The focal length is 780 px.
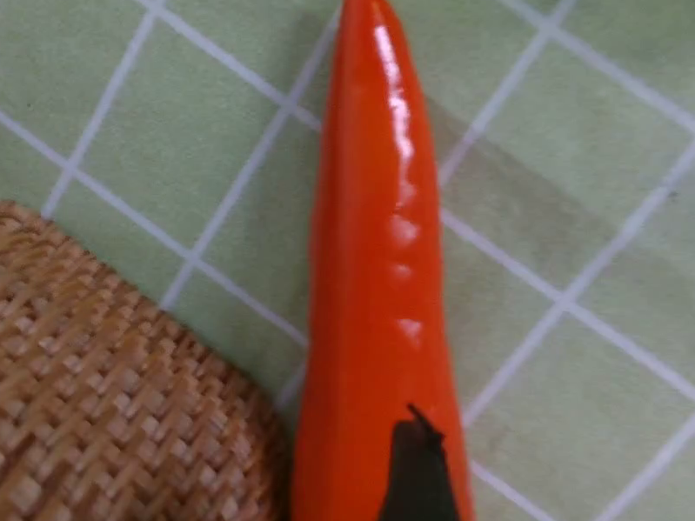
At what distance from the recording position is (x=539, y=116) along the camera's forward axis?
0.583ft

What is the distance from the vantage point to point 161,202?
0.197 m

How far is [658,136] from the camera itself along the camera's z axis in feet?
0.570

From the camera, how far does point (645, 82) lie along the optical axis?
0.567 feet

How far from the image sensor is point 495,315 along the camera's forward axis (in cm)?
18.5

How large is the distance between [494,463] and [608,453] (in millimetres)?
26

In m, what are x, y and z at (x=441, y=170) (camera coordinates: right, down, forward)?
(0.022, -0.021, 0.183)

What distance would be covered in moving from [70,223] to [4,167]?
0.024m

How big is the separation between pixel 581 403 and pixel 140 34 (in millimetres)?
137

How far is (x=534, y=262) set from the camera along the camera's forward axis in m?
0.182

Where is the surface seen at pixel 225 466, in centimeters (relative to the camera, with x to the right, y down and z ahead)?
(-2.6, 4.4, 16.7)

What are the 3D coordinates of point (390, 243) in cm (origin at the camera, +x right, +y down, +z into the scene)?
(0.8, -0.3, 15.2)

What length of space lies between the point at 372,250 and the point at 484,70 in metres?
0.055

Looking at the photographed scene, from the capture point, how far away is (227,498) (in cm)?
16.1

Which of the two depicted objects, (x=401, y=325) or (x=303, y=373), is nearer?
(x=401, y=325)

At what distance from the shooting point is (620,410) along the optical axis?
18.2 centimetres

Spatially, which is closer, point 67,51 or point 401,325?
point 401,325

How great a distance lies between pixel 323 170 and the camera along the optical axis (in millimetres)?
162

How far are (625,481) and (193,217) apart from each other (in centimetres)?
12.0

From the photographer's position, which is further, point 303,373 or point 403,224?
point 303,373

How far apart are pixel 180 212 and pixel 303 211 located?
32 millimetres
